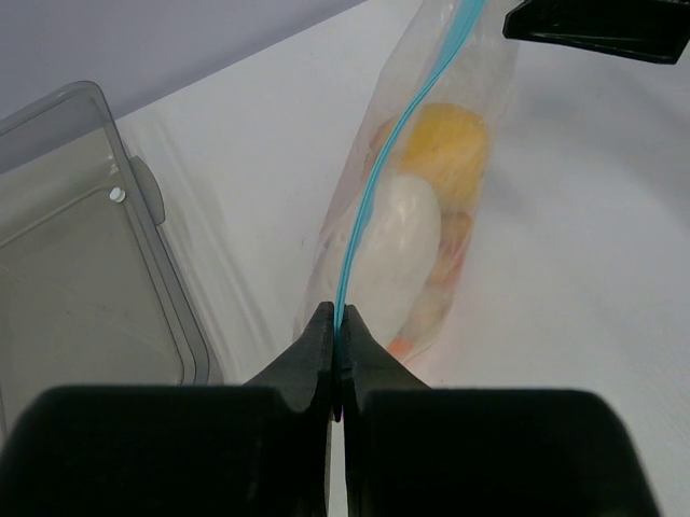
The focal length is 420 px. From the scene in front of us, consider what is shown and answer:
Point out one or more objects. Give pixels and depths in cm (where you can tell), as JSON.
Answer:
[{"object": "white table", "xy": [604, 323], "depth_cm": 33.2}, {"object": "zip-top bag", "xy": [474, 97]}, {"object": "smoky-grey tray", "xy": [65, 269], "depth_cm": 47.0}]

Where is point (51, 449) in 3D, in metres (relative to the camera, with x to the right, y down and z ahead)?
(-0.022, 0.014, 0.030)

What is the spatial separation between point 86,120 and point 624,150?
1.830 feet

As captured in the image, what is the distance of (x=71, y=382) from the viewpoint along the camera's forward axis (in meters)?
0.405

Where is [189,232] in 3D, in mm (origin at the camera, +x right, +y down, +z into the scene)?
(-172, -33, 458)

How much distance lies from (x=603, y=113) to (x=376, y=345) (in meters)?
0.433

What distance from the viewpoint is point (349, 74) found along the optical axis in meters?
0.512

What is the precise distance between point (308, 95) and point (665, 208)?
390 mm

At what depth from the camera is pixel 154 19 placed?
1.628 ft

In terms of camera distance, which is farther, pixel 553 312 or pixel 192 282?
pixel 192 282

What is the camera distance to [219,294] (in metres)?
0.417

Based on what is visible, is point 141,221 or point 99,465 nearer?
point 99,465

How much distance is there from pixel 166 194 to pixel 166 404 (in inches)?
19.87

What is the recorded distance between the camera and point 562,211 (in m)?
0.380

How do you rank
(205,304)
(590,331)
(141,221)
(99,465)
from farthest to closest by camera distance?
1. (205,304)
2. (141,221)
3. (590,331)
4. (99,465)

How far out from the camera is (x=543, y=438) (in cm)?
3.1

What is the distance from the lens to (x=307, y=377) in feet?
0.274

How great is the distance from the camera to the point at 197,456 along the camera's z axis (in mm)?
30
